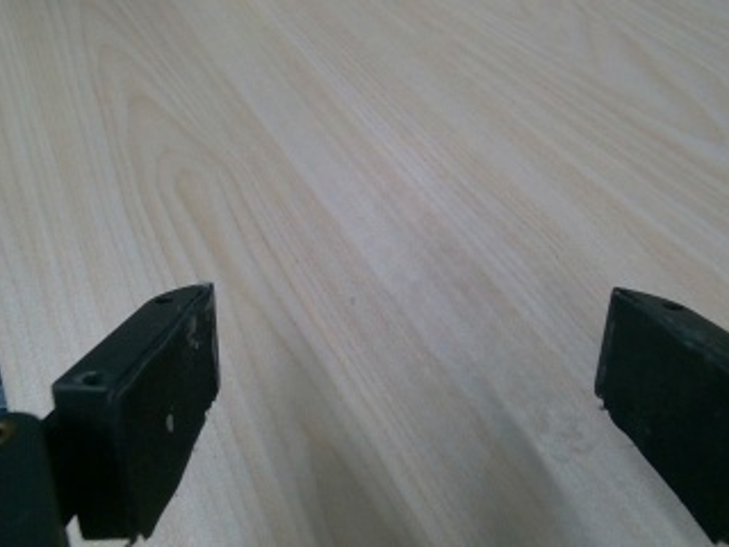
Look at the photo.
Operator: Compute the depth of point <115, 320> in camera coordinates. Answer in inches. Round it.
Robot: Approximately 6 inches.
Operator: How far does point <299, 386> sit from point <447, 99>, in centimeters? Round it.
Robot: Approximately 12 centimeters.
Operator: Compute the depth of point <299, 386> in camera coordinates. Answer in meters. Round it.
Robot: Approximately 0.13 meters.
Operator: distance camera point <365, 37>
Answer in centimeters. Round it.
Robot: Approximately 21 centimeters.
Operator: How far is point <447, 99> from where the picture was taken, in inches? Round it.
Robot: Approximately 7 inches.
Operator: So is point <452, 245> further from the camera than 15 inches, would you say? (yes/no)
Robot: No.
